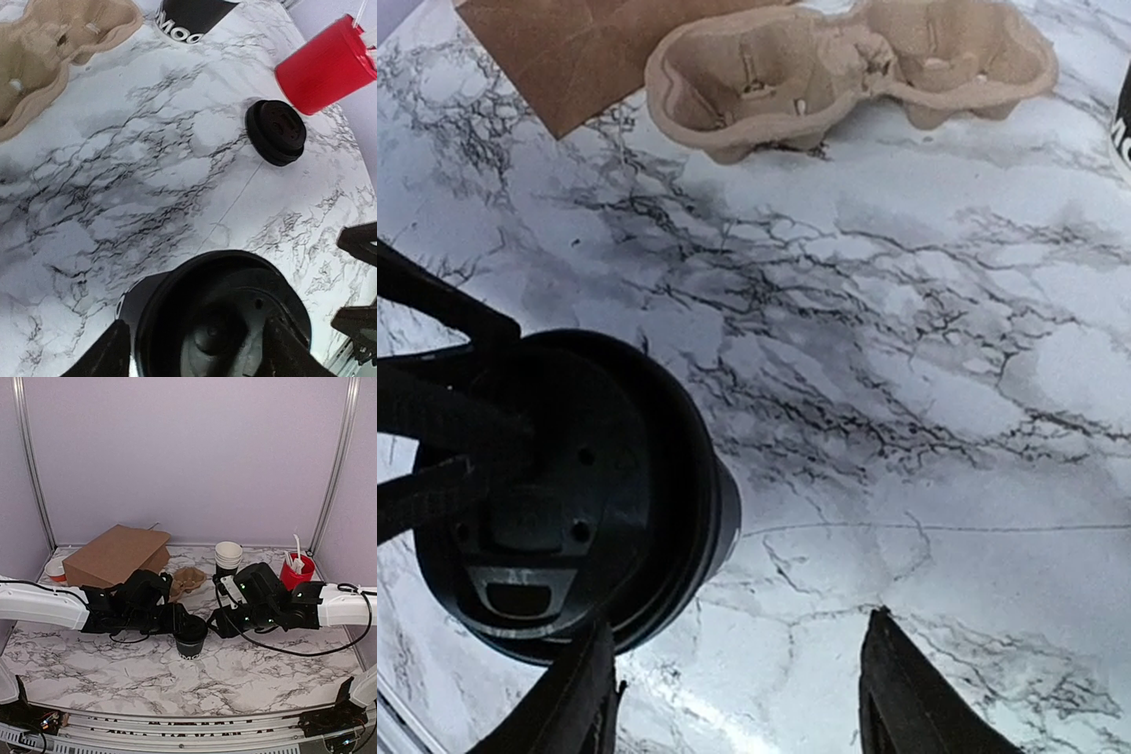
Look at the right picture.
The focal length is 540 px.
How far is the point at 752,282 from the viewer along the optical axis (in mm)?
256

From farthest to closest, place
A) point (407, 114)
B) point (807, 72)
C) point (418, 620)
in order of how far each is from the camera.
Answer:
point (407, 114) → point (807, 72) → point (418, 620)

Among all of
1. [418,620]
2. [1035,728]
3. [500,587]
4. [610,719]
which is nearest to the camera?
[610,719]

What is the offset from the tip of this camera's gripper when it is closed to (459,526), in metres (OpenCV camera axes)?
(-0.070, -0.014, 0.024)

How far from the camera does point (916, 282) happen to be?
0.793 ft

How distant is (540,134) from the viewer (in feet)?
1.03

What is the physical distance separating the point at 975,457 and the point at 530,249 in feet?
0.84

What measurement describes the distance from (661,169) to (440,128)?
8.51 inches

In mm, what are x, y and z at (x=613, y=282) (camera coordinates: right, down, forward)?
(-72, -49, 270)

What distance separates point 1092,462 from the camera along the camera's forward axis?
8.06 inches

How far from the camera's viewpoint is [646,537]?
0.11 meters

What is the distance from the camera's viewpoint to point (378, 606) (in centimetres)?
24.1

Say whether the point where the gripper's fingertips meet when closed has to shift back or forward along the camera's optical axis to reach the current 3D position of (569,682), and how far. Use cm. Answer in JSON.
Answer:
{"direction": "back", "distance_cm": 2.2}

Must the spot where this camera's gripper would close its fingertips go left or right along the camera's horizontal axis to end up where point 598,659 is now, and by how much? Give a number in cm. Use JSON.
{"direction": "left", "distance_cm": 2.5}

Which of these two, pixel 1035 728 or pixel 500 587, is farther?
pixel 1035 728

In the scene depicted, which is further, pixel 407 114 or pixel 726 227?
pixel 407 114

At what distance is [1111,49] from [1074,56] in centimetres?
3.5

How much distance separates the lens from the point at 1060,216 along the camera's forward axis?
0.24 meters

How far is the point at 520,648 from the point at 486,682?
0.16m

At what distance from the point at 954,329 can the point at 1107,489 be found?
0.10 metres

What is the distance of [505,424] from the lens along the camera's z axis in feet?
0.35

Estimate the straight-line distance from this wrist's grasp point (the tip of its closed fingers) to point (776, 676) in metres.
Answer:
0.13

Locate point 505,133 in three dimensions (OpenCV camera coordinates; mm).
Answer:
(-172, -170, 323)

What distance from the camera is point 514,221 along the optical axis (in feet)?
0.97

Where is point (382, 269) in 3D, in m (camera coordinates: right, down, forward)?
(-0.103, -0.030, 0.124)

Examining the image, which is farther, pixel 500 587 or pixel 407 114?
pixel 407 114

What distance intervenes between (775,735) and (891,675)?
15.4cm
